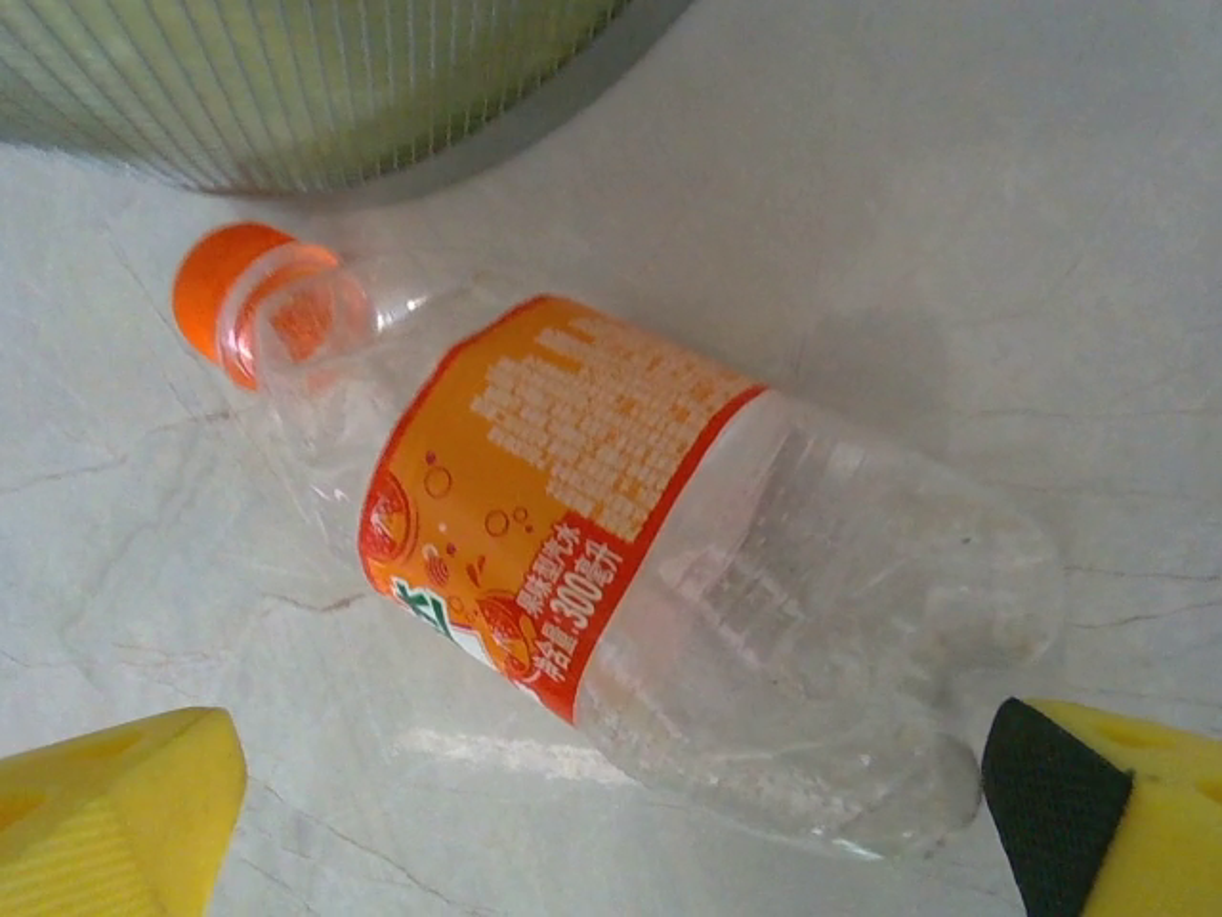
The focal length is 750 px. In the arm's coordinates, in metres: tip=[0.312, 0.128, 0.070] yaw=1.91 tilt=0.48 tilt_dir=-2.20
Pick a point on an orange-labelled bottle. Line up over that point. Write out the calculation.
Orange-labelled bottle: pixel (631, 554)
Where the gripper would land: (619, 735)
Error right in the picture ≈ 0.002 m
Error up in the picture ≈ 0.023 m
Picture right, in the arm's axes = (cos(yaw), sin(yaw)) = (cos(1.91), sin(1.91)) = (-0.333, 0.943)
Picture up, in the arm's axes = (-sin(yaw), cos(yaw)) = (-0.943, -0.333)
Move = error right × picture right + error up × picture up = 0.002 × (-0.333, 0.943) + 0.023 × (-0.943, -0.333) = (-0.022, -0.006) m
Goal = tip + move = (0.312, 0.128) + (-0.022, -0.006) = (0.290, 0.122) m
Distance to move = √((-0.022)² + (-0.006)²) = 0.023 m
Lined up before moving (within 0.02 m)? 0.023 ≥ 0.02, so no
